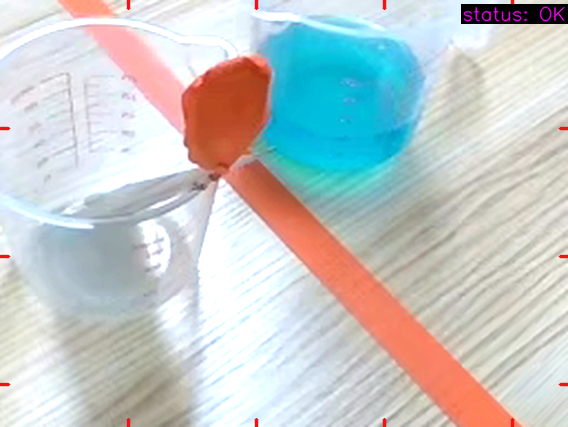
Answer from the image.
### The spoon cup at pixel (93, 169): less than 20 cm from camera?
No

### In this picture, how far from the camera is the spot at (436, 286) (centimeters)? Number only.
37.3

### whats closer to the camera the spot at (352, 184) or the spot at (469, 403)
spot at (469, 403)

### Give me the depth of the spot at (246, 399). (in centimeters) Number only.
33.1

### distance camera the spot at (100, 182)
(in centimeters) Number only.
37.6

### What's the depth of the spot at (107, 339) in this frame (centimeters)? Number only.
33.7

